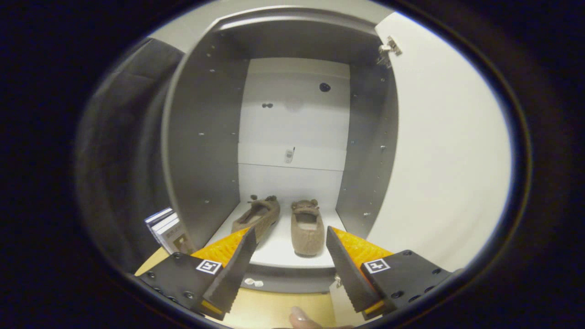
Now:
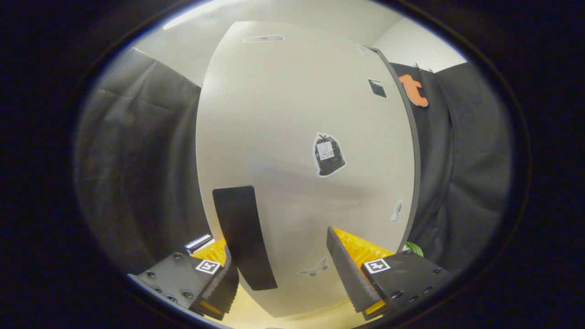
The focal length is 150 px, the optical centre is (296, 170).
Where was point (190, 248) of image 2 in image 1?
[150, 222]
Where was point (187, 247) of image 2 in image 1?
[147, 222]
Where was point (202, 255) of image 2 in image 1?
on the gripper
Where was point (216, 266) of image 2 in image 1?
on the gripper
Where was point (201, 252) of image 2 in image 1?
on the gripper
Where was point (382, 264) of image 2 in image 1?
on the gripper
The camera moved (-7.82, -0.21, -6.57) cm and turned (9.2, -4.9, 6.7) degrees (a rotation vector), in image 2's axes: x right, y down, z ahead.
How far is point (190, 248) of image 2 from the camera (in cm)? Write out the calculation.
Match in image 1: (150, 222)
Lens distortion: too large to triangulate
Estimated depth ≈ 34.3 cm
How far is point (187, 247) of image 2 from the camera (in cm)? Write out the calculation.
Match in image 1: (147, 222)
Lens distortion: too large to triangulate
Estimated depth ≈ 33.9 cm
